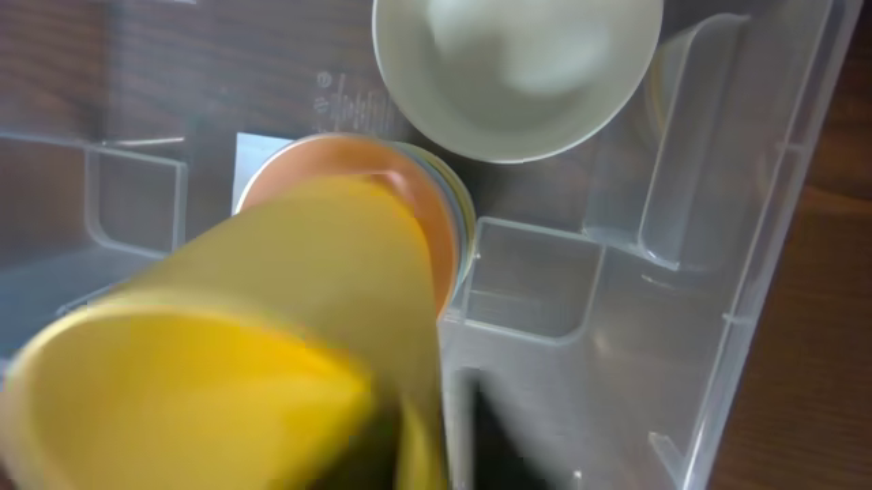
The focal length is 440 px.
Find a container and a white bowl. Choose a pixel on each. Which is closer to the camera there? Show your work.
Container: at (606, 305), depth ≈ 26.6 cm
White bowl: at (512, 74), depth ≈ 23.1 cm
Compare the depths: 23.1 < 26.6
Answer: white bowl
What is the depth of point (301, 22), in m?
0.267
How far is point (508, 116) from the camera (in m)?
0.231
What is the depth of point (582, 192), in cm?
25.6
